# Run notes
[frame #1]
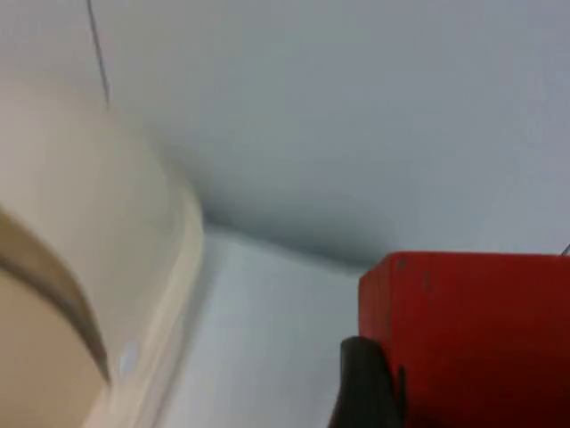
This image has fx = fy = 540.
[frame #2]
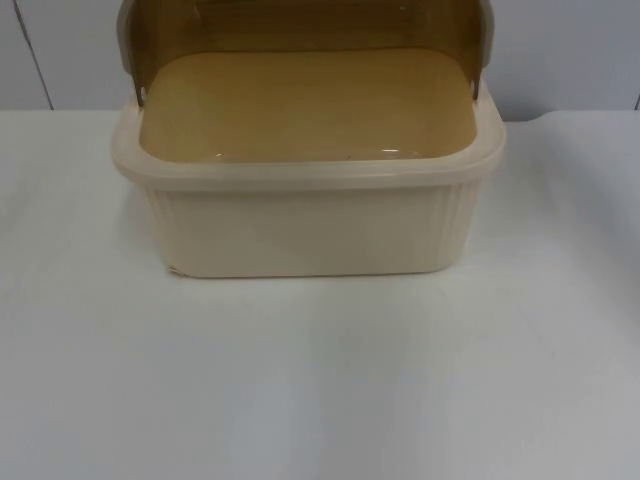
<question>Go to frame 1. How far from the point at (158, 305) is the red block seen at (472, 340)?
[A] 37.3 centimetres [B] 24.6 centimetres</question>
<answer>B</answer>
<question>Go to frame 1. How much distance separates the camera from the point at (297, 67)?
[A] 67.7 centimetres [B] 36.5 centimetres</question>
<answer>B</answer>
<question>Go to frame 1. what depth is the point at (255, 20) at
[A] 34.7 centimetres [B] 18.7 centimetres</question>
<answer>A</answer>
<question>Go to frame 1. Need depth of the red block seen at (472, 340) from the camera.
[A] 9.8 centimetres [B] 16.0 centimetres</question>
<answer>A</answer>
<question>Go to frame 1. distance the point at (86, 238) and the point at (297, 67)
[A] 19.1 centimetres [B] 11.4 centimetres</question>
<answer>A</answer>
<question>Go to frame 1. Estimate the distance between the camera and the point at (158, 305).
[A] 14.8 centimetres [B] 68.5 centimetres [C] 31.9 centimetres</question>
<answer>C</answer>
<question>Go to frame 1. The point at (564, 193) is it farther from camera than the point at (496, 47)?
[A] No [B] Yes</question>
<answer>B</answer>
